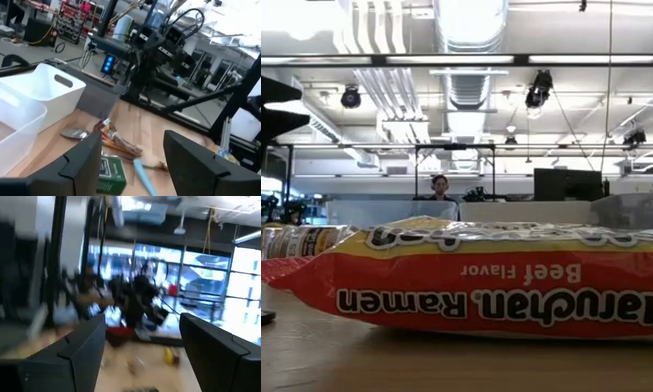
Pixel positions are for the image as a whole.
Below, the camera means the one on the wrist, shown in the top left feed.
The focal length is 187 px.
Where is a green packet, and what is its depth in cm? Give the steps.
Location: (110, 174)
Edges: (110, 194), (115, 156)
Span in pixels = √((115 − 110)² + (194 − 156)²) = 38 px
True span ≈ 6.5 cm
Distance from the camera = focal length × true span ÷ span in pixels = 187 × 6.5 ÷ 38 = 32.0 cm
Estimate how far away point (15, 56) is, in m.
0.595
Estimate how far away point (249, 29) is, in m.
2.665
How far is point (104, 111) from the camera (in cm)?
52.3
